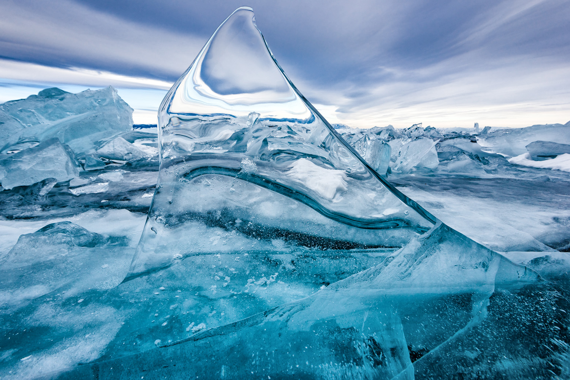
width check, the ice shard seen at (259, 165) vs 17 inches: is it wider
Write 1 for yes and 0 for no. 1
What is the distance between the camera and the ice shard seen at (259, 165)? ~24.1 inches
